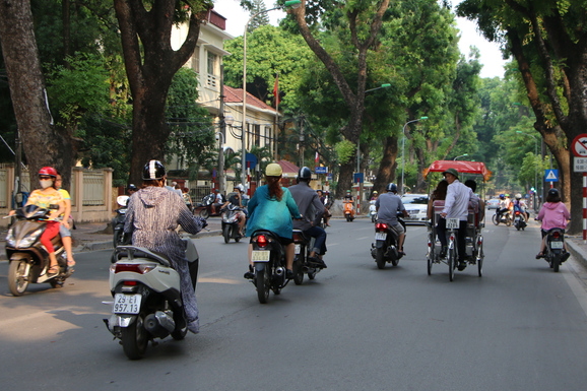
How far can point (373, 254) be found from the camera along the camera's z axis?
13832 mm

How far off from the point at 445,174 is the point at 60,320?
6.87m

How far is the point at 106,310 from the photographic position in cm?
861

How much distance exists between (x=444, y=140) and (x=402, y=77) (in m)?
30.7

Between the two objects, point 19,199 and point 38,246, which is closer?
point 38,246

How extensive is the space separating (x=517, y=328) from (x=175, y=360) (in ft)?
12.0

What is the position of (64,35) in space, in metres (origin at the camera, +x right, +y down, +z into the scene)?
(-8.42, -5.91, 27.64)

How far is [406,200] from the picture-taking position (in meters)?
33.9

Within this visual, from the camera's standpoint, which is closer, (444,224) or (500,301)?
(500,301)

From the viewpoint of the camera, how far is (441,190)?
41.4 feet

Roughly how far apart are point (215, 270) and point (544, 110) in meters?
22.6

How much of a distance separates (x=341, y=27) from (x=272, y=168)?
120ft

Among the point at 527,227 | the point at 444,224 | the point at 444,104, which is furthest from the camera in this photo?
the point at 444,104

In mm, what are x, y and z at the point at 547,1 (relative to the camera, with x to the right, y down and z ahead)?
(6661, -5080, 19265)

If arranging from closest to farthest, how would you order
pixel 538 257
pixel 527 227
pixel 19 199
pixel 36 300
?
pixel 36 300, pixel 538 257, pixel 19 199, pixel 527 227

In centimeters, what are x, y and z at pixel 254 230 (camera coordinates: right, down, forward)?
(-47, 42, 902)

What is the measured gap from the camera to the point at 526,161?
74825 millimetres

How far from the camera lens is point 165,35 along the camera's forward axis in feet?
67.6

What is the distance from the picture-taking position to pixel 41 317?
8.10m

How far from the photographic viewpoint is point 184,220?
20.6 ft

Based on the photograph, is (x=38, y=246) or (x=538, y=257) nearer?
(x=38, y=246)

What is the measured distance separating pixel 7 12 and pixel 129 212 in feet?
39.4

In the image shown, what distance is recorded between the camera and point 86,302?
9278mm
